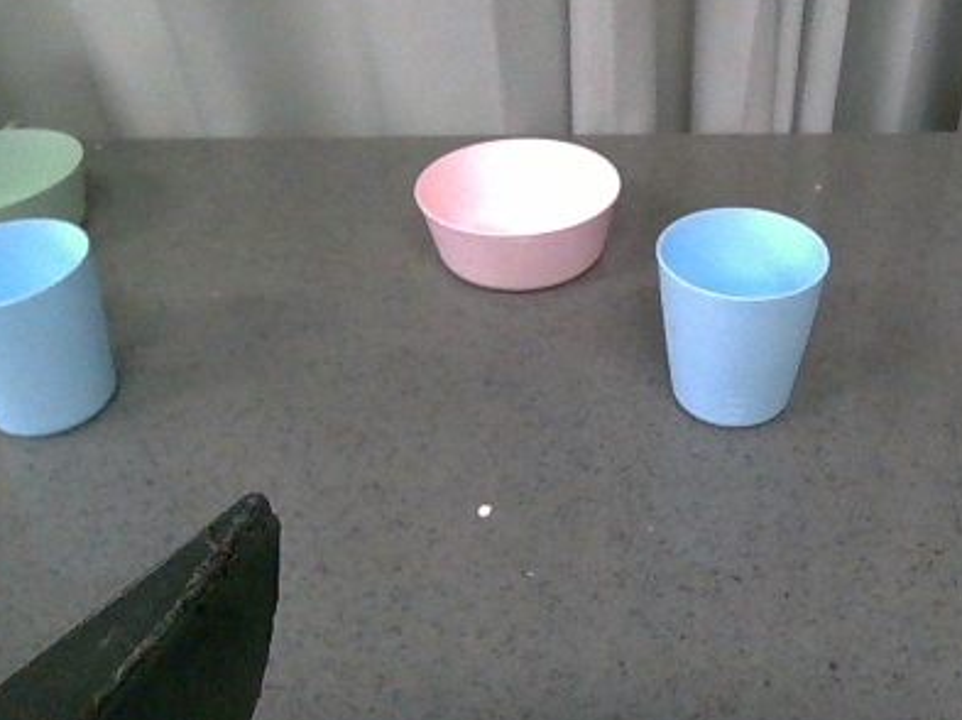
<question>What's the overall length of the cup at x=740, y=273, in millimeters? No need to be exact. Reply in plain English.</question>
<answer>Tip to tip, the cup at x=740, y=273 measures about 103 mm.</answer>
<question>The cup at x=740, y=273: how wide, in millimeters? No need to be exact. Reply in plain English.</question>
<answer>Measured across, the cup at x=740, y=273 comes to 66 mm.</answer>
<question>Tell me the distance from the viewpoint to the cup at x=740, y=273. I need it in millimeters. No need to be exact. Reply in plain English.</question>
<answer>The z-distance from the camera to the cup at x=740, y=273 is 477 mm.</answer>
